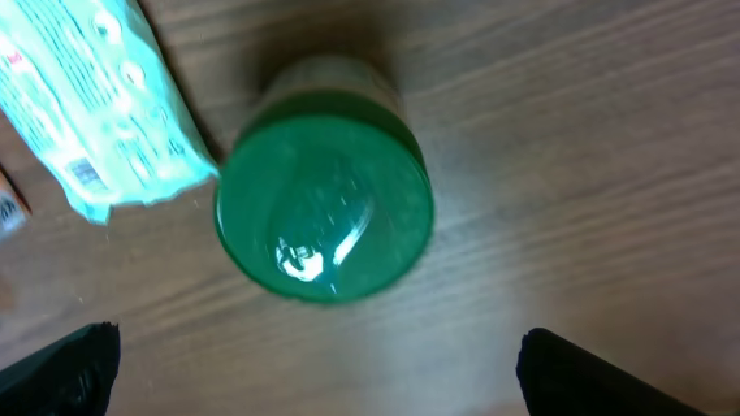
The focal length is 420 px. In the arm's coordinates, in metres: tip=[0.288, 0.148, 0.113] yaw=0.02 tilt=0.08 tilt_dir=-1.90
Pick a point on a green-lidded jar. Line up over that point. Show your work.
Green-lidded jar: at (325, 199)
Going straight down, the gripper lands at: (323, 247)
Error right in the image: about 0.000 m
Error up in the image: about 0.016 m
Image right, in the arm's axes = (cos(yaw), sin(yaw)) = (cos(0.02), sin(0.02)) = (1.000, 0.020)
Image up, in the arm's axes = (-sin(yaw), cos(yaw)) = (-0.020, 1.000)
Move = error right * image right + error up * image up = 0.000 * (1.000, 0.020) + 0.016 * (-0.020, 1.000) = (0.000, 0.016) m
New position = tip + move = (0.288, 0.148) + (0.000, 0.016) = (0.288, 0.164) m
Length of the move = sqrt(0.000^2 + 0.016^2) = 0.016 m
Lined up already (within 0.02 m)? 0.016 < 0.02, so yes
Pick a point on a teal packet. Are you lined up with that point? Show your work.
Teal packet: at (42, 20)
Going straight down, the gripper lands at: (323, 247)
Error right in the image: about -0.111 m
Error up in the image: about 0.056 m
Image right, in the arm's axes = (cos(yaw), sin(yaw)) = (cos(0.02), sin(0.02)) = (1.000, 0.020)
Image up, in the arm's axes = (-sin(yaw), cos(yaw)) = (-0.020, 1.000)
Move = error right * image right + error up * image up = -0.111 * (1.000, 0.020) + 0.056 * (-0.020, 1.000) = (-0.112, 0.054) m
New position = tip + move = (0.288, 0.148) + (-0.112, 0.054) = (0.176, 0.202) m
Length of the move = sqrt((-0.112)^2 + 0.054^2) = 0.124 m
Lined up (within 0.02 m)? 0.124 >= 0.02, so no
